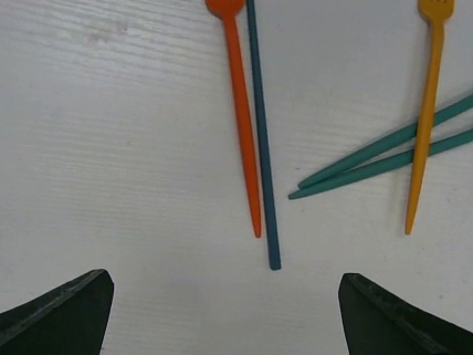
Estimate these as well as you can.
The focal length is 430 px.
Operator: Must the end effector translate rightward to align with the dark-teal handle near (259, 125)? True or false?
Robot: true
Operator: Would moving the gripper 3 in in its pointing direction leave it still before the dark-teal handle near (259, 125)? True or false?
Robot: true
